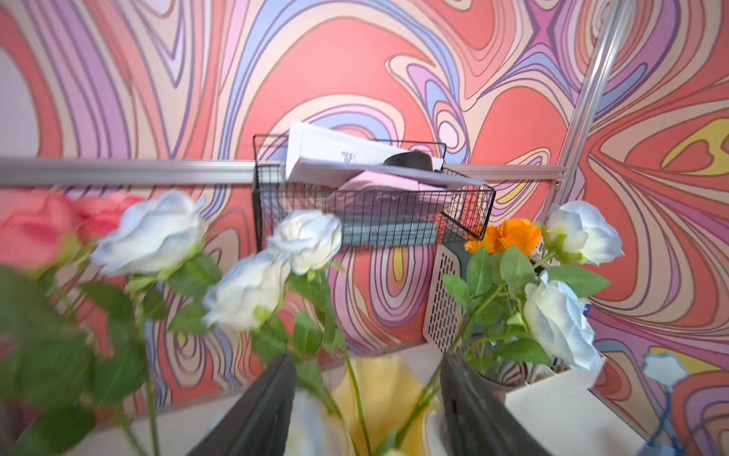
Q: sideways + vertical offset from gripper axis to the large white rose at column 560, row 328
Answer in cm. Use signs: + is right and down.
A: (19.0, 10.8)
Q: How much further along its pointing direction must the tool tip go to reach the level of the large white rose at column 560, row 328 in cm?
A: 11.5
